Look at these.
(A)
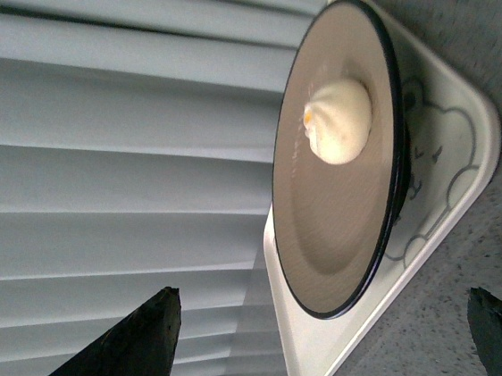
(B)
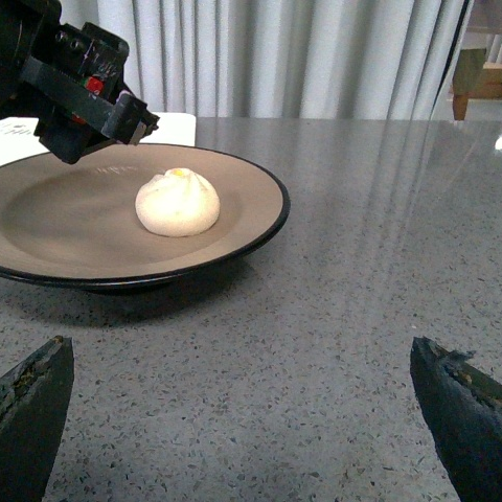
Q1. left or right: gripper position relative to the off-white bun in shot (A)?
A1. left

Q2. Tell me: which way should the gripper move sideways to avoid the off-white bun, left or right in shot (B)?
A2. right

